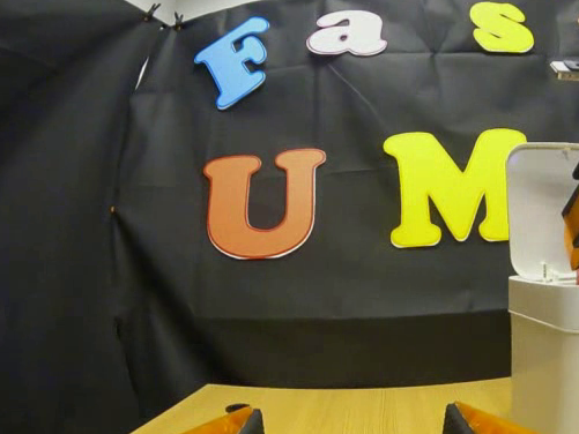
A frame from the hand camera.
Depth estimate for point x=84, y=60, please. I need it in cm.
Roughly 80.9 cm.

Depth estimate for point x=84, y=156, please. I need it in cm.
Roughly 82.1 cm.

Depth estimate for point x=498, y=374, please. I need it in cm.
Roughly 58.3 cm.

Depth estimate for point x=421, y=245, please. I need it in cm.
Roughly 70.4 cm.

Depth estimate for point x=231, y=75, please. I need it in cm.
Roughly 96.5 cm.

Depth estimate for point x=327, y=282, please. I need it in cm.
Roughly 72.5 cm.

